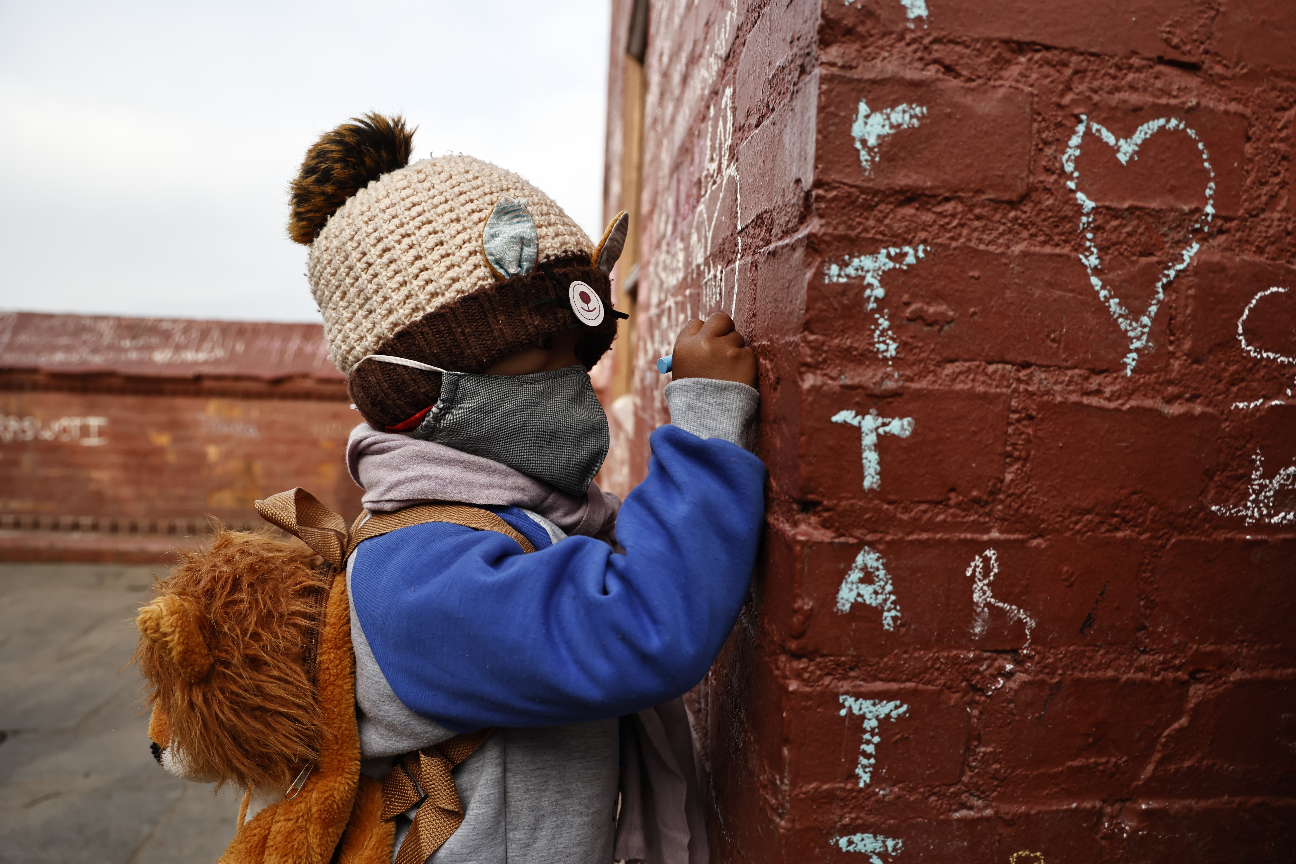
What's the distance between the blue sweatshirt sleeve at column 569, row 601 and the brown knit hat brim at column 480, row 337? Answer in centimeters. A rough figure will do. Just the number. 19
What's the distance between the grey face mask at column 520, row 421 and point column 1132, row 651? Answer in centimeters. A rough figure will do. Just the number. 41
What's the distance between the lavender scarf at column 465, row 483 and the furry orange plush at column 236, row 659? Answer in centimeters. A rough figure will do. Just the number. 17
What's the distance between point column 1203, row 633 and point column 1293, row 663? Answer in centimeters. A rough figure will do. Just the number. 7
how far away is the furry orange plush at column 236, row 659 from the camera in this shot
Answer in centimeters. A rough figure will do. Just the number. 52
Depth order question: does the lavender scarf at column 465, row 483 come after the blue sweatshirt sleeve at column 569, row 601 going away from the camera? Yes.
